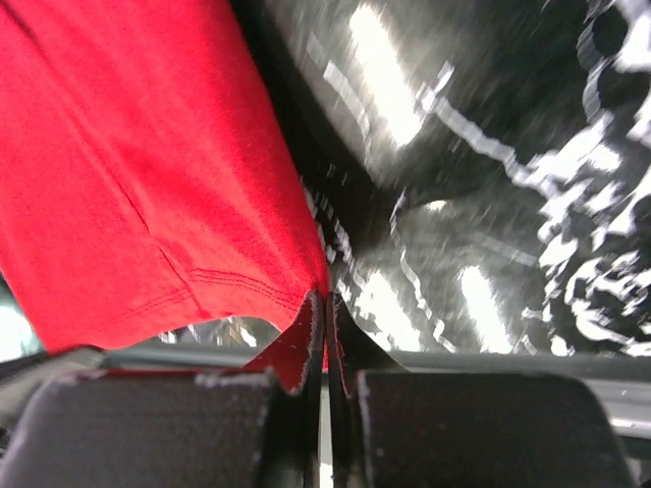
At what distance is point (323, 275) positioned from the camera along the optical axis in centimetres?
15.1

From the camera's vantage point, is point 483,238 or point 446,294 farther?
point 446,294

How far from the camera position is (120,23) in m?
0.14

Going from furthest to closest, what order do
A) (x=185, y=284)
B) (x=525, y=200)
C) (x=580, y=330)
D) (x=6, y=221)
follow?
(x=6, y=221), (x=185, y=284), (x=580, y=330), (x=525, y=200)

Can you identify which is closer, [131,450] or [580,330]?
[131,450]

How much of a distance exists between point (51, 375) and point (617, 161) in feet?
1.05

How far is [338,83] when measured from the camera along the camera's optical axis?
0.432ft

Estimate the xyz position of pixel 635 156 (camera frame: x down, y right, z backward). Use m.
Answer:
(-0.024, 0.084, -0.107)

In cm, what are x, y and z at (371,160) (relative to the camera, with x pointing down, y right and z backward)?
(-3.0, 1.7, -14.5)

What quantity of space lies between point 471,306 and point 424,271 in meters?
0.03

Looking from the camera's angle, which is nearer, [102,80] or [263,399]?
[263,399]

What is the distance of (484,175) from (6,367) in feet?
1.03

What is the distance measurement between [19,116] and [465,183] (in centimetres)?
21.8

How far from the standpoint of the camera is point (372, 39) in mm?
118

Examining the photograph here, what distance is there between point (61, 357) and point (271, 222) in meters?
0.21

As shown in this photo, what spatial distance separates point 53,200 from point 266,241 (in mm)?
148

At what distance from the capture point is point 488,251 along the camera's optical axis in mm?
146

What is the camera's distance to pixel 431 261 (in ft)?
0.53

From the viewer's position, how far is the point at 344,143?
145 mm

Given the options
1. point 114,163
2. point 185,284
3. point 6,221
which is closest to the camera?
point 114,163

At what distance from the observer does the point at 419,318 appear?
0.19m

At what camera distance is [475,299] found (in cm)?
16.4

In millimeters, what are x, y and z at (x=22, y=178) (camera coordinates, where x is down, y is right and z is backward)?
(-37, -171, -225)
